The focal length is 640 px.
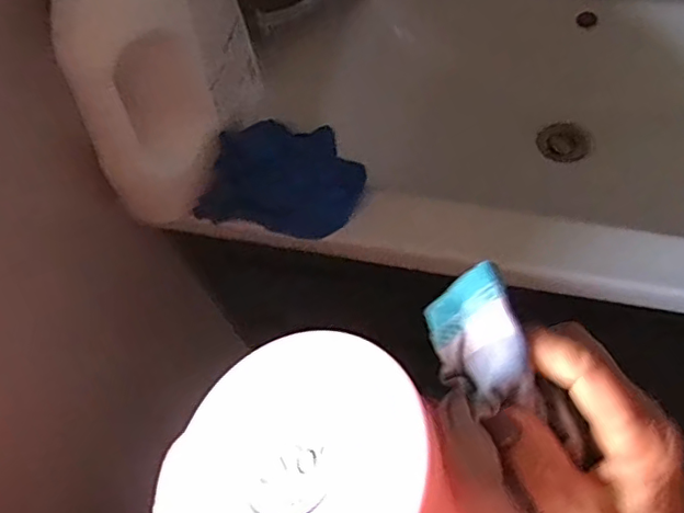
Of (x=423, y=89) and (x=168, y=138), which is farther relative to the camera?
(x=423, y=89)

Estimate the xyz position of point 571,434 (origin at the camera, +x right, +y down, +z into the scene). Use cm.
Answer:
(9.2, 7.1, 24.1)

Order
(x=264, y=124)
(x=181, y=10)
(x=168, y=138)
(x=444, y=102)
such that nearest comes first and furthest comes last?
(x=181, y=10) → (x=168, y=138) → (x=264, y=124) → (x=444, y=102)

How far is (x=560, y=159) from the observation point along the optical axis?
74.5 cm

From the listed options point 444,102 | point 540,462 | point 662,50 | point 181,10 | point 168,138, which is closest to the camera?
point 540,462

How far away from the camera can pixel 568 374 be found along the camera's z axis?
228mm

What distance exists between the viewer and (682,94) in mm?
656

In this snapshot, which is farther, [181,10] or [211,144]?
[211,144]

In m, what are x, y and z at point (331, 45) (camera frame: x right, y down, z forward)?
(-0.007, -0.245, 0.760)

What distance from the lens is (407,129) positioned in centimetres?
79.6

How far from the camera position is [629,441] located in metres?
0.221

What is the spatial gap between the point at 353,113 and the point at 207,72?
28.0 centimetres

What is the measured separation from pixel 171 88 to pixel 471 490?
0.386 metres

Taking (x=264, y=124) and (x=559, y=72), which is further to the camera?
(x=559, y=72)

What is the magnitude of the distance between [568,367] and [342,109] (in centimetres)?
60.6

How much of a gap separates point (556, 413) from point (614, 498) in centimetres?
3.8

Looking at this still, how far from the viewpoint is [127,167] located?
537 mm

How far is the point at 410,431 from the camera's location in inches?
8.62

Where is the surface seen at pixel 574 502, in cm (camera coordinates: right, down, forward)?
(8.7, 9.2, 22.5)

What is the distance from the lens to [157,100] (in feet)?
1.659

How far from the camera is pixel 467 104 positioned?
2.546ft

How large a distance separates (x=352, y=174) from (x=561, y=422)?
1.240ft

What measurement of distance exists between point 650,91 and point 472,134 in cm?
21.5
